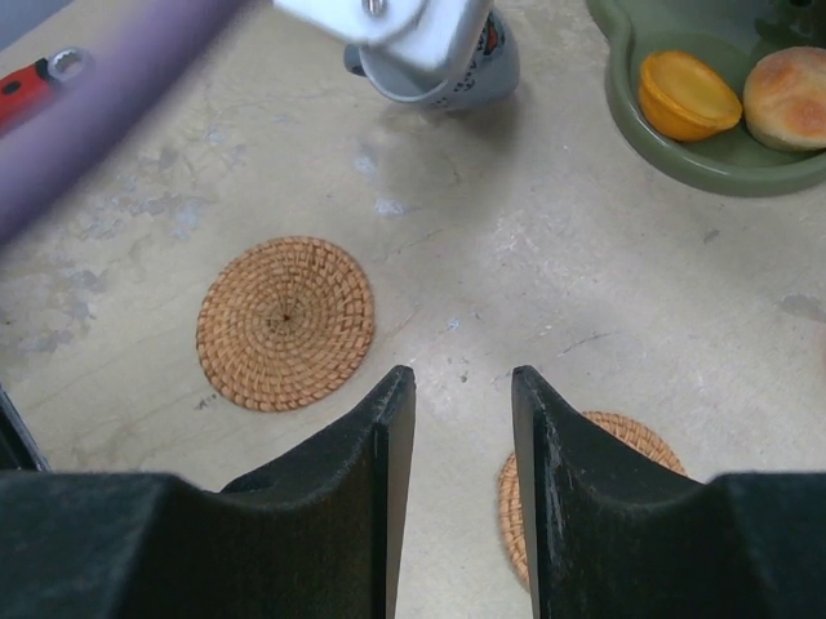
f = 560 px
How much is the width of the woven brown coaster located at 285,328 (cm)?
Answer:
about 10.8 cm
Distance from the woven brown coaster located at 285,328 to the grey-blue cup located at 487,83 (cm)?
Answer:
about 17.9 cm
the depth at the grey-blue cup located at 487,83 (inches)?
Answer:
about 12.1 in
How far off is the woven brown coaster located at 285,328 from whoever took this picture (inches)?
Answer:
about 12.8 in
